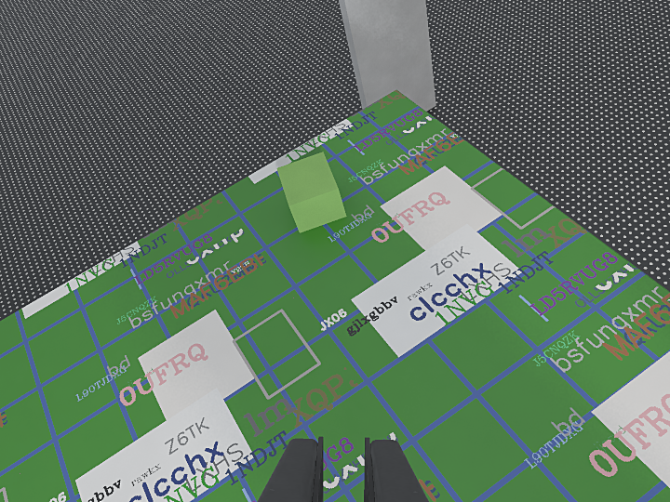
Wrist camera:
- So how far away from us is the block at (311, 191) in this picture?
- approx. 39.7 centimetres
- Estimate the camera's range to the spot at pixel (573, 155).
- approx. 163.0 centimetres
- What depth does the camera see the spot at pixel (49, 410) at?
- approx. 36.8 centimetres
- Distance from camera to the spot at pixel (527, 151) minus distance to the spot at pixel (221, 260): what is it?
- approx. 126.2 centimetres
- Estimate the camera's range to the spot at pixel (301, 15).
- approx. 236.7 centimetres
